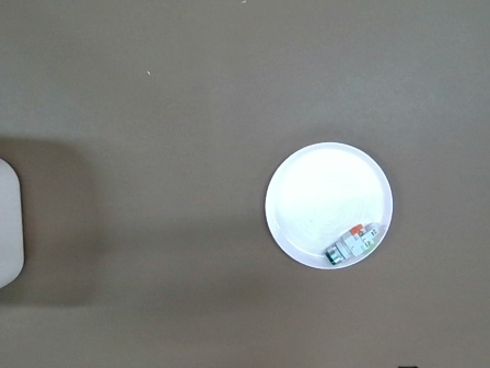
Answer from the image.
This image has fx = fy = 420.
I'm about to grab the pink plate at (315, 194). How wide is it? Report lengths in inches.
About 7.3 inches

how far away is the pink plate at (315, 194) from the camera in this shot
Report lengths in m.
About 0.627 meters

